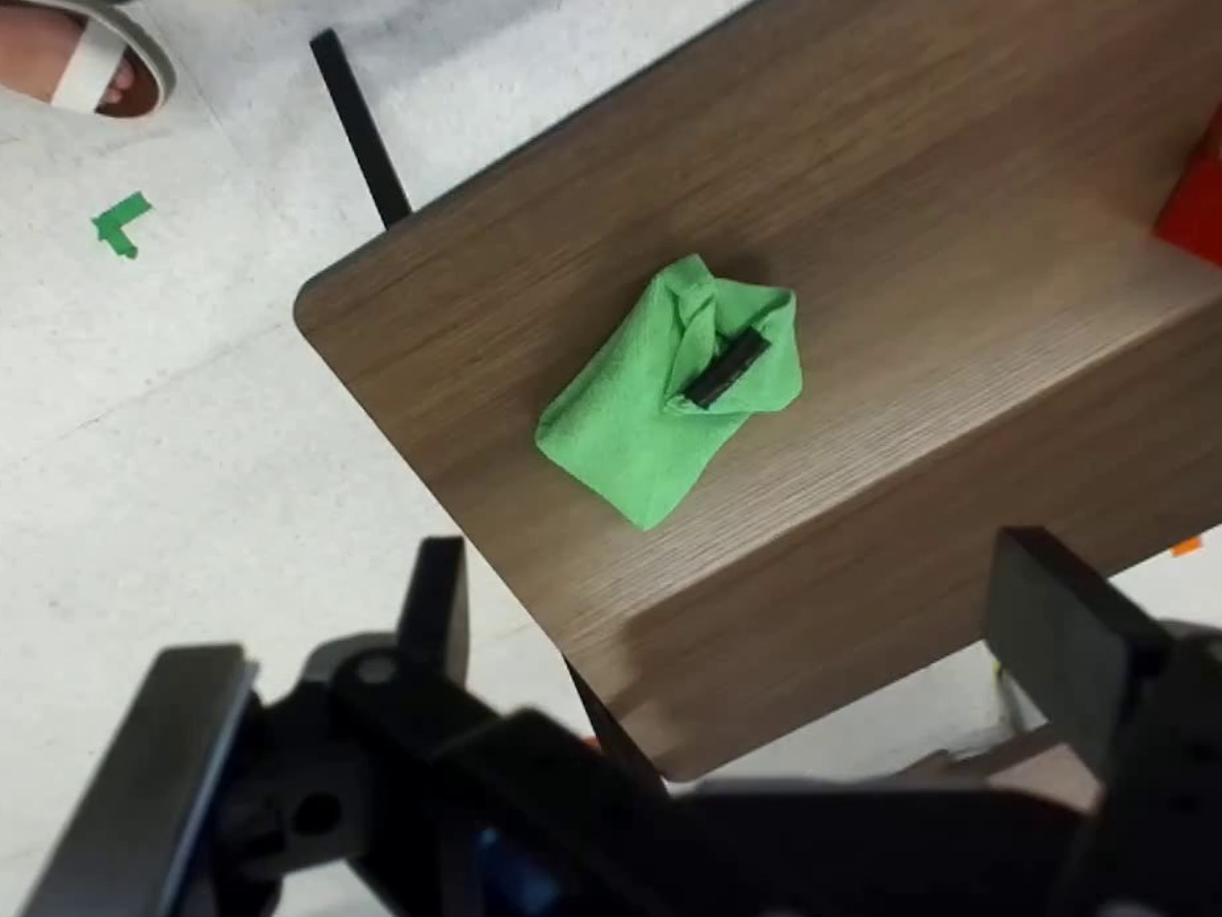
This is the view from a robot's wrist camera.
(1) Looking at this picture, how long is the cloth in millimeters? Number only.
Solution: 153
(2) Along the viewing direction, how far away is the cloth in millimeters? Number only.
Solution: 554
